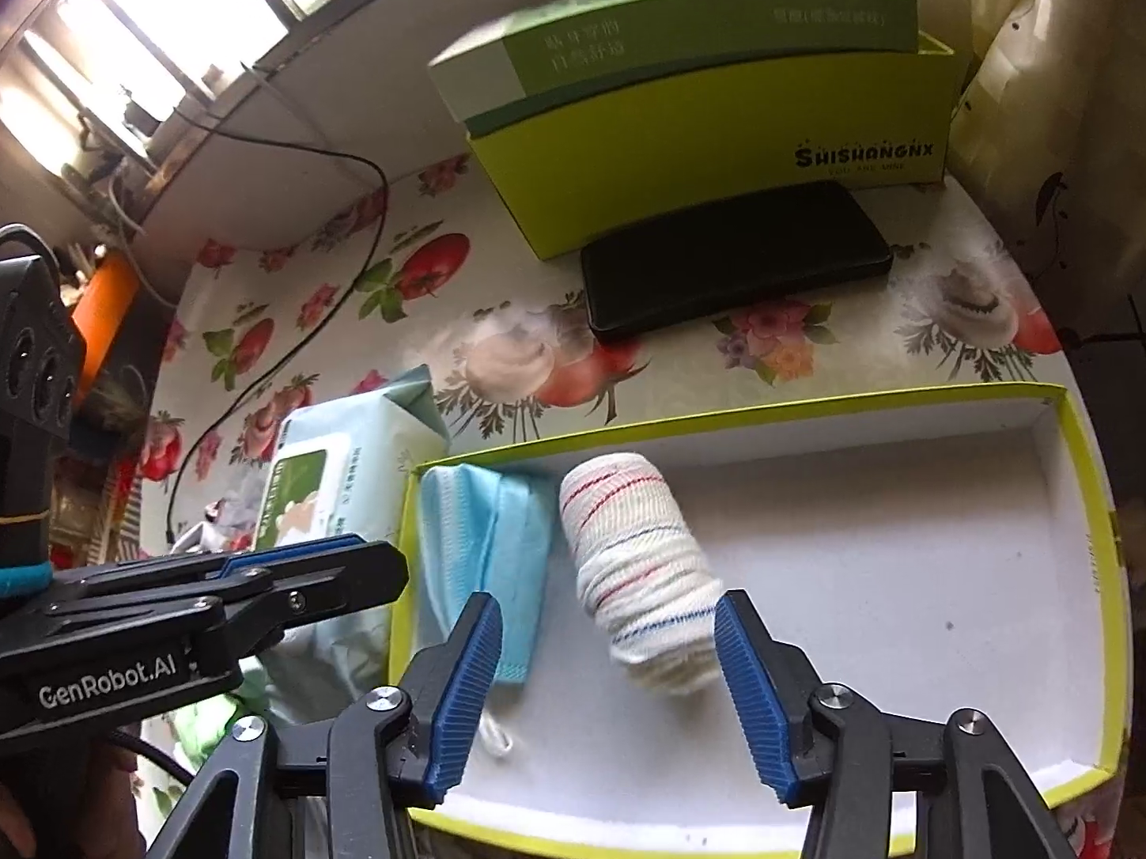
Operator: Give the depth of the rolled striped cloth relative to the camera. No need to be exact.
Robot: 6 in
